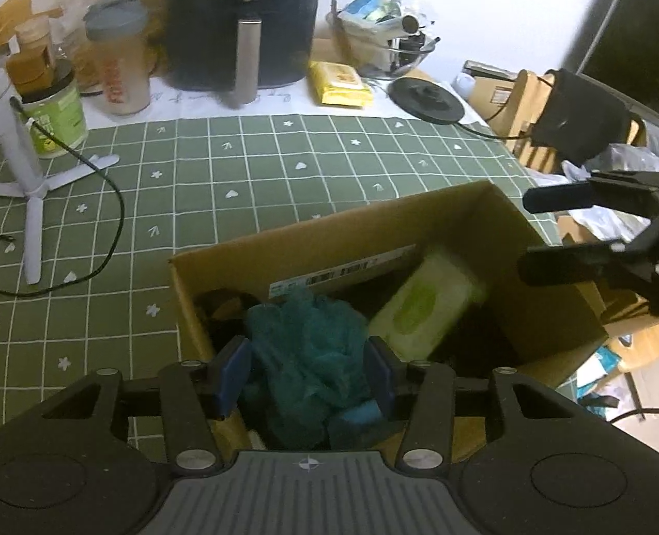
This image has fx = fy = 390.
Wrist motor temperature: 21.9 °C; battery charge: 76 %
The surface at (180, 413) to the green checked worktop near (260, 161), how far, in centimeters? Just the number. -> 46
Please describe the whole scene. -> A black gripper is held over an open cardboard box containing a teal mesh loofah, a green-and-white pack and other items. The box sits on a table with a green checked cover, with containers, a black appliance and a yellow packet towards the back. To the right are another dark gripper-like device, wooden chairs and some plastic bags.
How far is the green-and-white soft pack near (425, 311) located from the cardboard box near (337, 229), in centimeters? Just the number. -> 10
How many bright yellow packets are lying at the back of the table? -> One
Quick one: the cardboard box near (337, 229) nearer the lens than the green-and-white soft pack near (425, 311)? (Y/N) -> Y
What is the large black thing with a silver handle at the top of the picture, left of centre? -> It looks like an air fryer
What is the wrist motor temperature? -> The wrist motor temperature is 21.9 °C.
